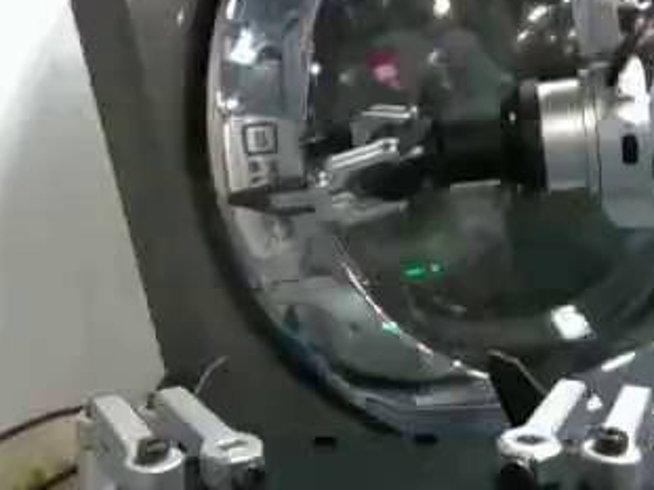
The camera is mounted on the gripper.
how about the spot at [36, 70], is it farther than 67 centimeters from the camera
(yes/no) Yes.
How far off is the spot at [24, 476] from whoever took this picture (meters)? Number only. 1.128
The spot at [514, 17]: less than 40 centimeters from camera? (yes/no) No.
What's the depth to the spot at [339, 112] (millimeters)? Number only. 555
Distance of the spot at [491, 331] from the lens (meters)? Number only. 0.620
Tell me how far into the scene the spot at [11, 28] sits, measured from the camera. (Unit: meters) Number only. 1.259
